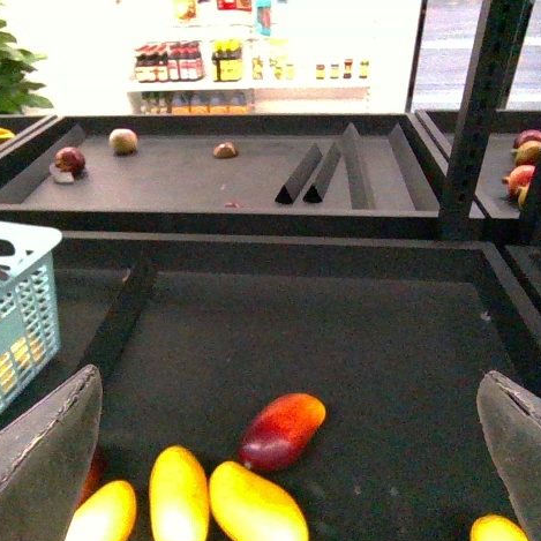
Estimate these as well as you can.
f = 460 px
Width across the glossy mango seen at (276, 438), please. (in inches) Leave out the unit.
2.5
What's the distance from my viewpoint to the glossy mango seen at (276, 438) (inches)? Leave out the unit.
20.2
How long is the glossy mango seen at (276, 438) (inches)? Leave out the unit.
4.3
